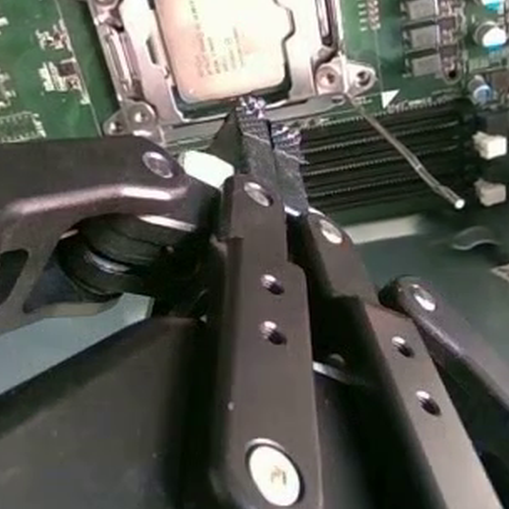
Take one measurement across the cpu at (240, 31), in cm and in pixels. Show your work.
Physical span: about 4.5 cm
Opposite edges: (164, 46), (292, 22)
Span in the image = sqrt((292 - 164)^2 + (46 - 22)^2) = 130 px
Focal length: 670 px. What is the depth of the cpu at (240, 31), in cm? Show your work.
Depth = focal length * physical span / span in the image = 670 * 4.5 / 130 = 23.2 cm
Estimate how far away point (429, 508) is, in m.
0.067
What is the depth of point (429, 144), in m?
0.253
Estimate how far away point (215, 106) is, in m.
0.246
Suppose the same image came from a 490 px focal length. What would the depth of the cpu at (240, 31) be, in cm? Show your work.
Depth = focal length * physical span / span in the image = 490 * 4.5 / 130 = 17.0 cm
